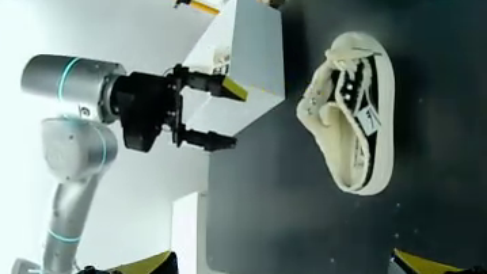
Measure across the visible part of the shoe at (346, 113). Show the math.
Actual span ≈ 13.5 cm
Edges: (297, 113), (392, 113)
Span in the image = 392 - 297 = 95 px
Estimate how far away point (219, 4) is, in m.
2.108
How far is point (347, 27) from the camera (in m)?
0.498
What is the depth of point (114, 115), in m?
0.364
